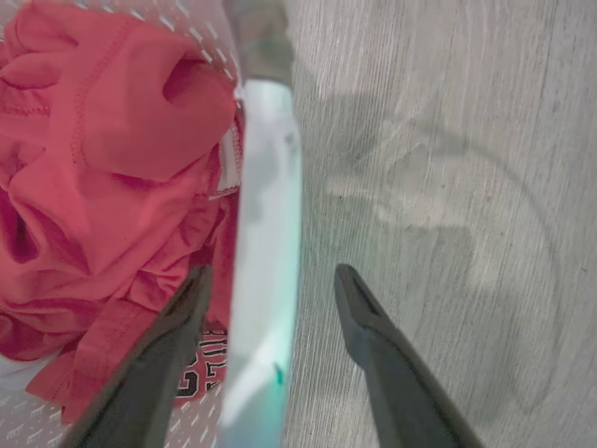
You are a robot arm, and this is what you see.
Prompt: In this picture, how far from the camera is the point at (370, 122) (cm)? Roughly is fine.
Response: Somewhere near 20 cm.

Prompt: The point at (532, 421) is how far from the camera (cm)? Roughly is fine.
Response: Somewhere near 22 cm.

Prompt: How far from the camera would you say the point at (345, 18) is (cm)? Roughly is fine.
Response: It's 19 cm away.

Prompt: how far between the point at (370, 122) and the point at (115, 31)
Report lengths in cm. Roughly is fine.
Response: Straight line: 15 cm.

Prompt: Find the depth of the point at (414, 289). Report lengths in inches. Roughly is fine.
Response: Its depth is about 8 in.

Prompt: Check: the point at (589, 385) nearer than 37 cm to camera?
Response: yes

